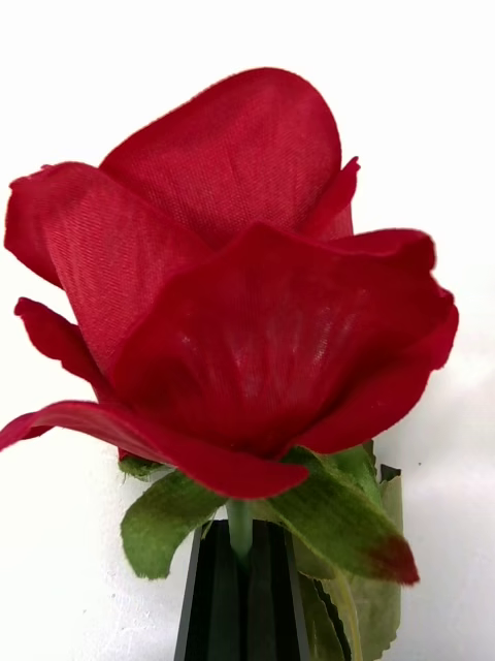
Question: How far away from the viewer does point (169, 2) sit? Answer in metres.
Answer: 0.170m

